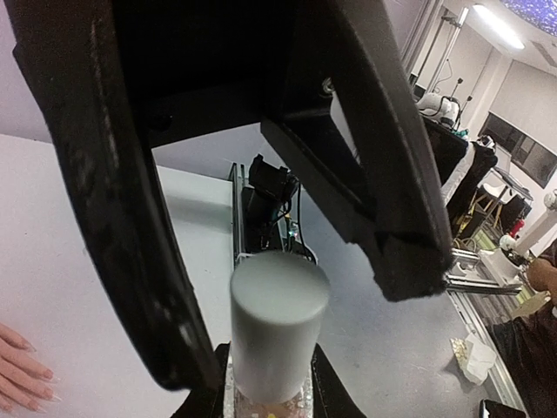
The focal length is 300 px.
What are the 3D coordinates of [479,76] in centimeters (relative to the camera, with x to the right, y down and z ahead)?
(352.0, -215.1, 383.8)

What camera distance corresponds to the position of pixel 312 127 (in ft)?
0.283

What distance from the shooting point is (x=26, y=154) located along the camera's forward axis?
0.525 metres

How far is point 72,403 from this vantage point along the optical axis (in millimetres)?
229

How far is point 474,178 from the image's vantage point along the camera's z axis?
126.7 centimetres

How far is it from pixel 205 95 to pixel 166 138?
20mm

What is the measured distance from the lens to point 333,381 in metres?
0.067

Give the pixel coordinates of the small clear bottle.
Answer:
(265,405)

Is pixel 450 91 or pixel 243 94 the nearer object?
pixel 243 94

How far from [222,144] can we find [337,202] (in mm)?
648

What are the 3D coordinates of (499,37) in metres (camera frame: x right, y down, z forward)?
(3.746, -2.707, 3.303)

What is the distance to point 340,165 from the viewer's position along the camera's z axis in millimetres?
71

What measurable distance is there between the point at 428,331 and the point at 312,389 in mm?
566

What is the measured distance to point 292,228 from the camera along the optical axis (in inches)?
23.78

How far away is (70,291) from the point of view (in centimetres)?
34.2

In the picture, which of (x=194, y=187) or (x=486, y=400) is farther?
(x=194, y=187)

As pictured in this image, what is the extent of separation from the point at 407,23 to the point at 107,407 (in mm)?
882

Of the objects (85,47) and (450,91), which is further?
(450,91)
